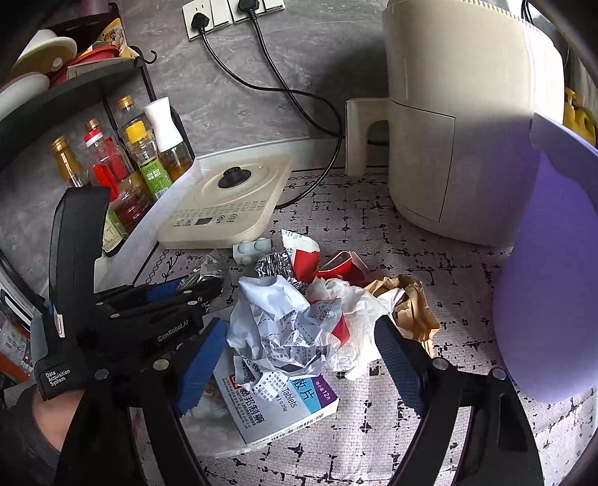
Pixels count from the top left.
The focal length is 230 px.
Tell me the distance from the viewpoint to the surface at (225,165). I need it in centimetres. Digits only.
41
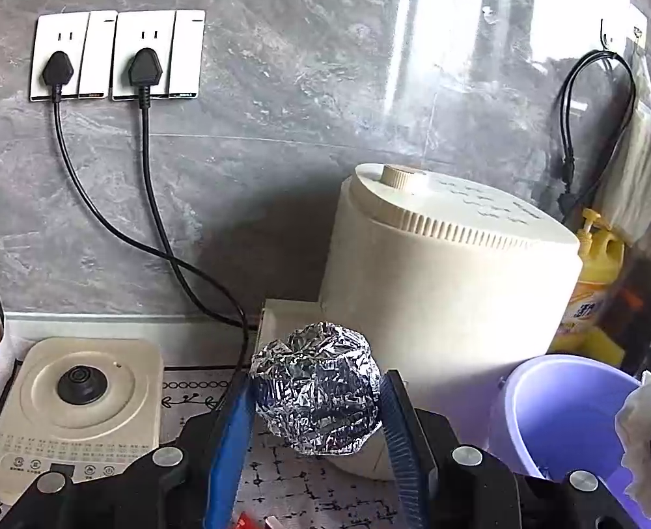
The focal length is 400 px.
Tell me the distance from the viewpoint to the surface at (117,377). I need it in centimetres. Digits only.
37
